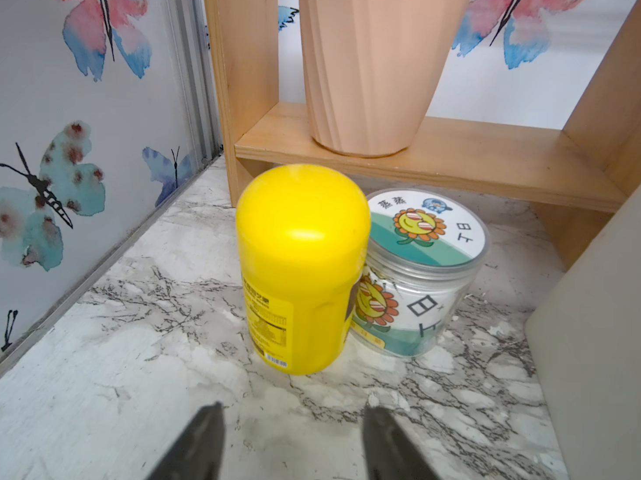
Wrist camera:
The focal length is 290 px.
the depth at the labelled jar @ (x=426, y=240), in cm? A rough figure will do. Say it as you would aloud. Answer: eighteen centimetres
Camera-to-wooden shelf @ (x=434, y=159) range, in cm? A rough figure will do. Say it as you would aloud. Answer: twenty-eight centimetres
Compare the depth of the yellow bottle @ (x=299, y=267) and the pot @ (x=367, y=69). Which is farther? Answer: the pot
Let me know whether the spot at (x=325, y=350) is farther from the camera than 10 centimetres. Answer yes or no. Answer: yes
